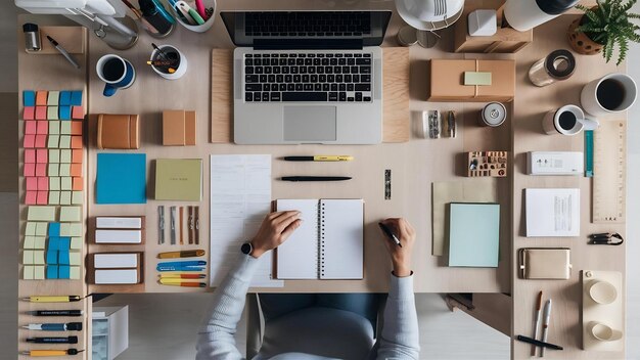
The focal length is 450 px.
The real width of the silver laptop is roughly thirty-two centimetres.
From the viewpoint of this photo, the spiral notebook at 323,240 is one hundred centimetres away.
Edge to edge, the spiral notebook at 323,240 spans twenty-three centimetres.
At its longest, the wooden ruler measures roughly twenty-two centimetres.
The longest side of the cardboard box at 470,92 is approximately eighteen centimetres.
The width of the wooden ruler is seven centimetres.
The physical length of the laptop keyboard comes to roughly twenty-eight centimetres.
